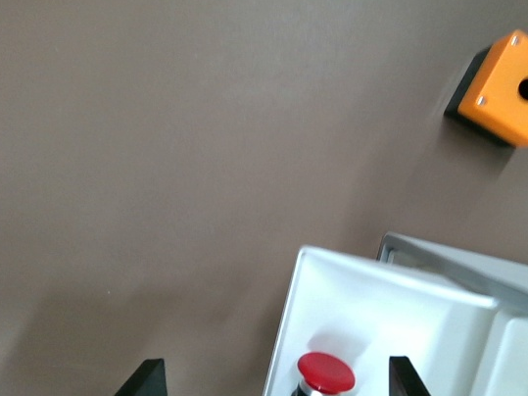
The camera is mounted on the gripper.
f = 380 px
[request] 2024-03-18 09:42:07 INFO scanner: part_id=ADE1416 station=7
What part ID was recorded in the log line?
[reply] The recorded part ID was ADE1416.
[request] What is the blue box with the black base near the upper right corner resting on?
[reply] The box is orange, not blue; it's on the brownish-grey surface.
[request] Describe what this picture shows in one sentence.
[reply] A brownish-grey surface seen from above holds a white tray with a red-topped object in it, a silver-rimmed container beside the tray, and an orange and black box, with dark gripper tips at the bottom edge.
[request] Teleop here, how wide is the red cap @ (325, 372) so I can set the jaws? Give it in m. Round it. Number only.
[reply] 0.04
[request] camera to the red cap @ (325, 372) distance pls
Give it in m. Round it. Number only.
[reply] 0.24
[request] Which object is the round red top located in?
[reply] The white tray
